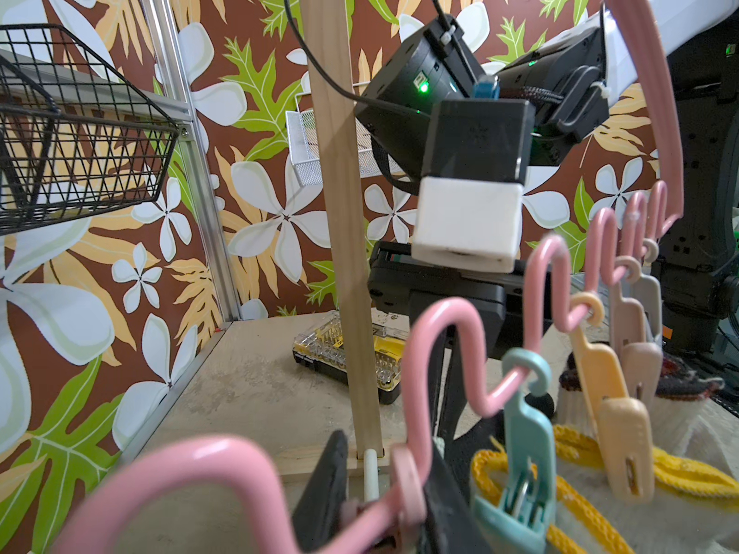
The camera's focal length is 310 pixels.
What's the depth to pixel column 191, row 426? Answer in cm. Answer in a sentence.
Measured from the camera, pixel column 191, row 426 is 41.0 cm away.
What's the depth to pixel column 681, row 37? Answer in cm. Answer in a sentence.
Measured from the camera, pixel column 681, row 37 is 23.0 cm away.
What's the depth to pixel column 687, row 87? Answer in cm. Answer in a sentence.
Measured from the camera, pixel column 687, row 87 is 30.7 cm away.
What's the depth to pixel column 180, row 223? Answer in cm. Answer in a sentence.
Measured from the camera, pixel column 180, row 223 is 58.1 cm away.
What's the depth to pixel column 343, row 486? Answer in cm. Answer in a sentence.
Measured from the camera, pixel column 343, row 486 is 8.3 cm away.
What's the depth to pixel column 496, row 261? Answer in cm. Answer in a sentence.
Measured from the camera, pixel column 496, row 261 is 9.1 cm away.
